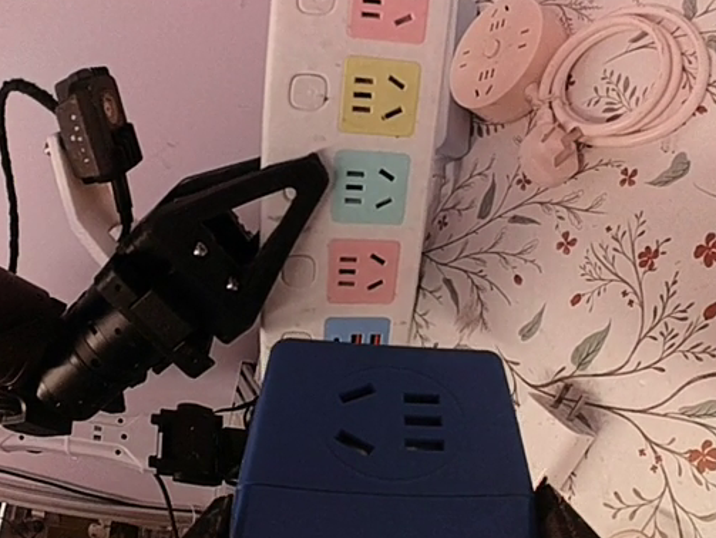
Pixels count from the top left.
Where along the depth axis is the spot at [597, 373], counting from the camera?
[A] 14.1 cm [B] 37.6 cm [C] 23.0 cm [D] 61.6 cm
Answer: C
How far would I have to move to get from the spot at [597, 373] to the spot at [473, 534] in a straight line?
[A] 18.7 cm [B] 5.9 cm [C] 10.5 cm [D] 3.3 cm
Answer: A
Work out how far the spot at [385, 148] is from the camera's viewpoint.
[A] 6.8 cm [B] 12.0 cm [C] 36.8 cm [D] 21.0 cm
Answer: D
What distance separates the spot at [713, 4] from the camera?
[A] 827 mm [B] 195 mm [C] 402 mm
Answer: B
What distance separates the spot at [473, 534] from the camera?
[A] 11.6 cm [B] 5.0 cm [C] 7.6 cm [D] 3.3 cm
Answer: C
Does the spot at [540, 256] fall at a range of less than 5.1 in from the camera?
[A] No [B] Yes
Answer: A
